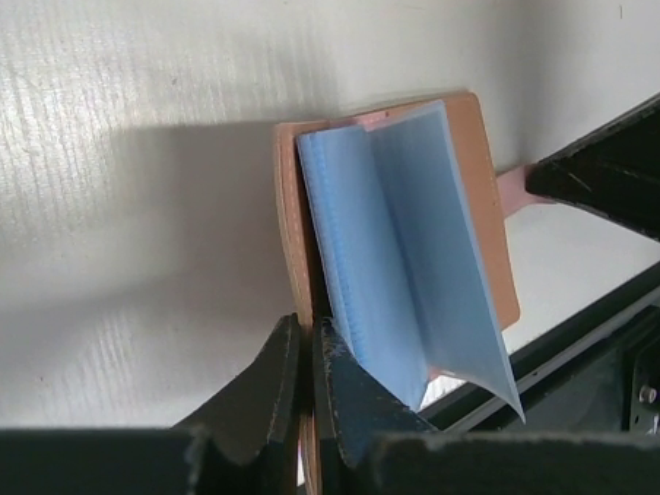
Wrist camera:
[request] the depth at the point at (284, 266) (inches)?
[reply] 7.9
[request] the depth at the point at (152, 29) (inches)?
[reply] 6.2
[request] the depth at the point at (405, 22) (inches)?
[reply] 8.6
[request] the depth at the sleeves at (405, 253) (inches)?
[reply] 6.9
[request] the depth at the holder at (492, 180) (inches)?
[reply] 9.4
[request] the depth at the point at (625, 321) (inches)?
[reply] 15.8
